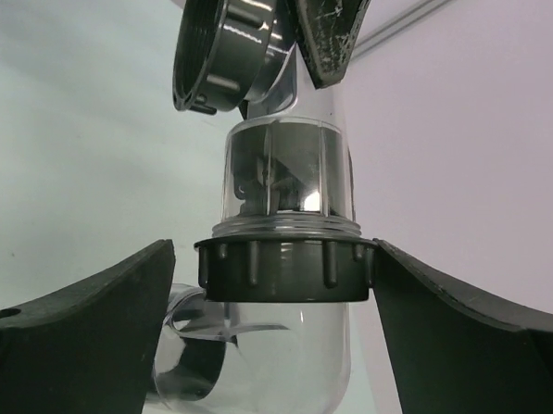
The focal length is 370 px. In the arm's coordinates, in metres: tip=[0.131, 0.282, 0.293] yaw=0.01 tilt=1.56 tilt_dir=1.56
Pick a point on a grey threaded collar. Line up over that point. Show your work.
Grey threaded collar: pixel (227, 44)
Where the gripper would land: (266, 241)
Gap right in the picture ≈ -0.054 m
Gap up in the picture ≈ 0.046 m
Picture right, in the arm's axes = (cos(yaw), sin(yaw)) = (cos(0.01), sin(0.01)) = (1.000, 0.010)
Picture up, in the arm's axes = (-sin(yaw), cos(yaw)) = (-0.010, 1.000)
Move = gap right * picture right + gap up * picture up = -0.054 * (1.000, 0.010) + 0.046 * (-0.010, 1.000) = (-0.054, 0.045) m
Target = tip + move = (0.131, 0.282) + (-0.054, 0.045) = (0.077, 0.327) m
Distance to move = sqrt((-0.054)^2 + 0.045^2) = 0.070 m
Lined up already (within 0.02 m)? 0.070 >= 0.02, so no
